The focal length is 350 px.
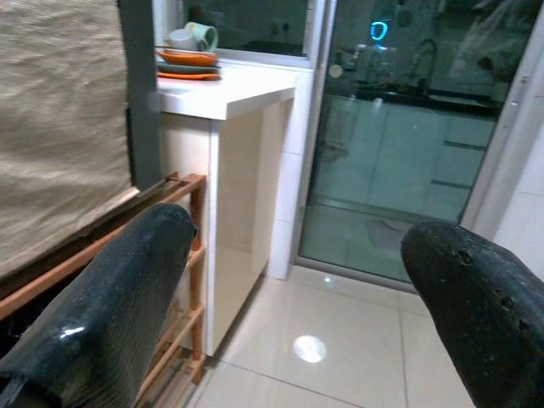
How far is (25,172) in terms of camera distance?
14.22 inches

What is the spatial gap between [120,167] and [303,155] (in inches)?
29.46

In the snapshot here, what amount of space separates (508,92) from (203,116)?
92.2cm

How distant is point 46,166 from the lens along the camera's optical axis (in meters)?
0.38

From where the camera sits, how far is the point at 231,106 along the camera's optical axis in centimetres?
68.6

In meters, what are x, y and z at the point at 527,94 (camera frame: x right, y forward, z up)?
(0.726, 0.974, 0.295)

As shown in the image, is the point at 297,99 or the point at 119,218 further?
the point at 297,99

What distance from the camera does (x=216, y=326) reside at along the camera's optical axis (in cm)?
92.1

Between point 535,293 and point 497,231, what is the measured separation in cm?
116.7

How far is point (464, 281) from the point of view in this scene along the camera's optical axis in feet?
0.25

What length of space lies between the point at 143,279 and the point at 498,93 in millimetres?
1252

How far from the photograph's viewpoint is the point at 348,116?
1.19 meters

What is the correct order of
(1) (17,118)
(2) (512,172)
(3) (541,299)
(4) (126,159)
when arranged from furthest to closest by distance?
(2) (512,172) > (4) (126,159) > (1) (17,118) > (3) (541,299)

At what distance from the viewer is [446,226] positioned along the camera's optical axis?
3.37 inches

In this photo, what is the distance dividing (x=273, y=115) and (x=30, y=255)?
28.39 inches

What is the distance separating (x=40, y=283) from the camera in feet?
1.28

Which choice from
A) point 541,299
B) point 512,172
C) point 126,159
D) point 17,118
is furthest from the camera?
point 512,172

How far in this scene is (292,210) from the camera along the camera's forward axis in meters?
1.21

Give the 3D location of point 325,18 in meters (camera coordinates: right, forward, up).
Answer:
(0.165, 1.044, 0.548)

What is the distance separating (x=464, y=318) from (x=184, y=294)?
80.6 centimetres

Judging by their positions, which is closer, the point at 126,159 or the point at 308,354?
the point at 126,159

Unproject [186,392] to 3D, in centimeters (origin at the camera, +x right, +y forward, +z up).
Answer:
(-22.2, 90.0, -50.7)
